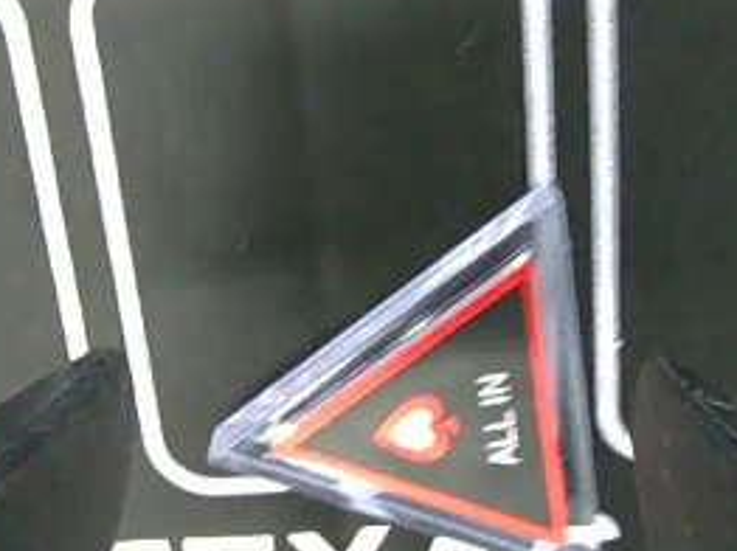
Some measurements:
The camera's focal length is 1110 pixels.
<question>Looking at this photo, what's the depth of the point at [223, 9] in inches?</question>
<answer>6.5 inches</answer>
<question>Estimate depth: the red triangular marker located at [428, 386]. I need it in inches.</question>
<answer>7.1 inches</answer>
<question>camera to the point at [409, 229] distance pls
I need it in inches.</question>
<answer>7.0 inches</answer>
